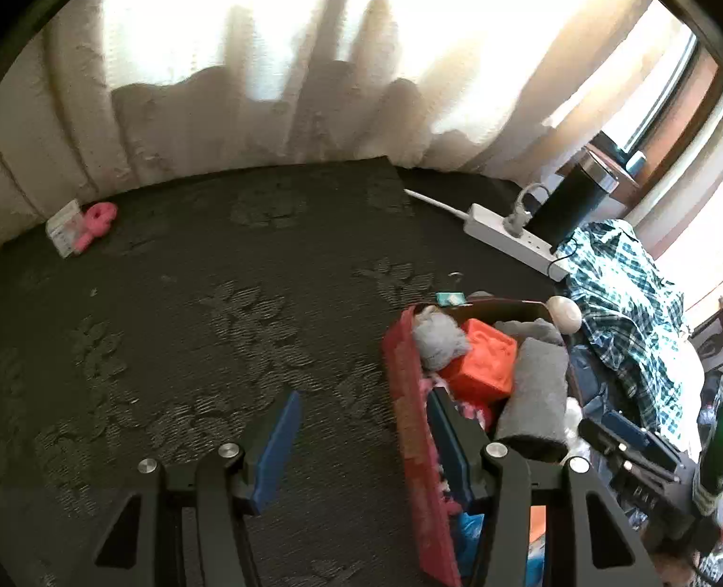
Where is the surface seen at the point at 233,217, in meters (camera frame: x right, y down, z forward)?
(-0.143, -0.088, 0.296)

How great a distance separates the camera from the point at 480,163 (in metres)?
0.446

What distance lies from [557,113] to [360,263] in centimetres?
48.4

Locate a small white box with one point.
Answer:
[82,227]

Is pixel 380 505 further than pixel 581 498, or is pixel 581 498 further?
pixel 380 505

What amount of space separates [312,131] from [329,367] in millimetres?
299

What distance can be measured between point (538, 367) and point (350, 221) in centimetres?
24.4

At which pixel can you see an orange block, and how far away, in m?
[482, 364], 0.207 m

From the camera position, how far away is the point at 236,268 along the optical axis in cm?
26.4

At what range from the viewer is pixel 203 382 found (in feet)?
0.663

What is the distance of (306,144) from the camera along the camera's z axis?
1.164ft

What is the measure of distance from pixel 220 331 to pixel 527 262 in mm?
405

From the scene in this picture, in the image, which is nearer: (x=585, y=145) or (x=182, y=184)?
(x=182, y=184)

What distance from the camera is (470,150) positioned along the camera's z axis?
36.7 centimetres

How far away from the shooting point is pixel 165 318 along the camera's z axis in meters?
0.220

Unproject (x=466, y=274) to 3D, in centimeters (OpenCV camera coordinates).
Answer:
(12.7, -2.4, 33.6)

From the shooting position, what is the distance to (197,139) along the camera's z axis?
0.282m

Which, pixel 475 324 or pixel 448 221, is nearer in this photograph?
pixel 475 324

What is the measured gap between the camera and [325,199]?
33.6cm
